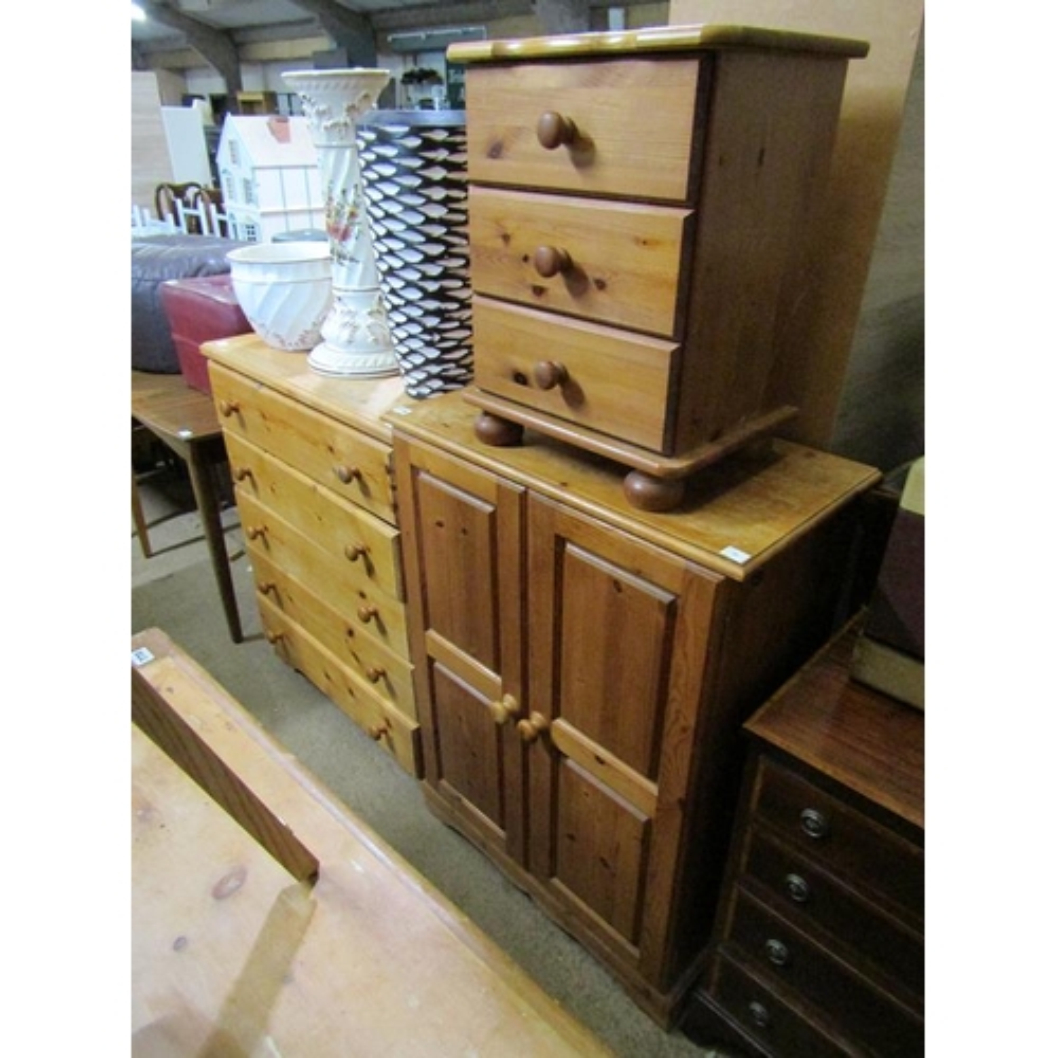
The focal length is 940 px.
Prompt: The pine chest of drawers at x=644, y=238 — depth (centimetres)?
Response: 111.5 centimetres from the camera.

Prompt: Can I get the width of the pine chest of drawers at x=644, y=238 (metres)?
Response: Somewhere near 0.430 metres.

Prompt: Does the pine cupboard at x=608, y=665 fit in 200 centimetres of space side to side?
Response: Yes.

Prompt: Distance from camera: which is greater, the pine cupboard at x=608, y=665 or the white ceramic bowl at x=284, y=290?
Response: The farther one is the white ceramic bowl.

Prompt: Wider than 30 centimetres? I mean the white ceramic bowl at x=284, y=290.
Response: No.

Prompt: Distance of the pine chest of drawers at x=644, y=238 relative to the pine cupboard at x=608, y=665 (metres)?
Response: Roughly 0.589 metres.

